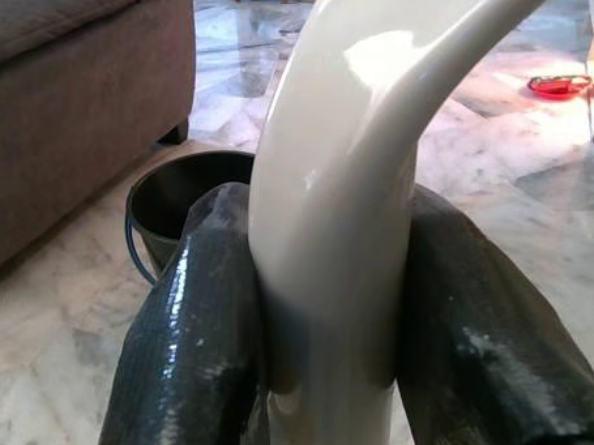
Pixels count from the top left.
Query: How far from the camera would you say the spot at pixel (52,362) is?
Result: The camera is 88cm from the spot at pixel (52,362).
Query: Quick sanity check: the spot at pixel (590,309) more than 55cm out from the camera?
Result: yes
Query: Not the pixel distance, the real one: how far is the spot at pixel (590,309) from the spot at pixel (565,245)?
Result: That's roughly 17cm.
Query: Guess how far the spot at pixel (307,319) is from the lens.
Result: About 7cm from the camera.
